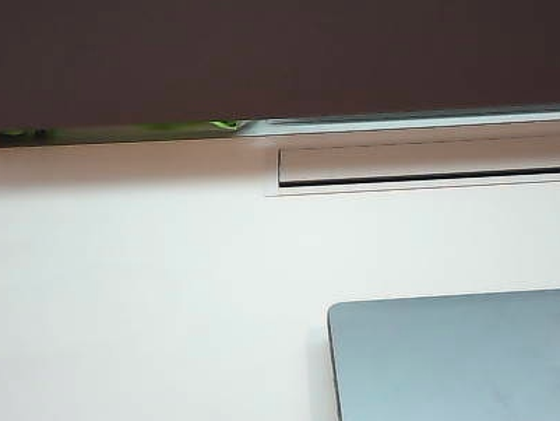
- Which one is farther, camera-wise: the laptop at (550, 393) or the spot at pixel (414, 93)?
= spot at pixel (414, 93)
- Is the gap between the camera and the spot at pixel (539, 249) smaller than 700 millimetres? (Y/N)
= Y
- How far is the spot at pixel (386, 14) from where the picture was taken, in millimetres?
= 622
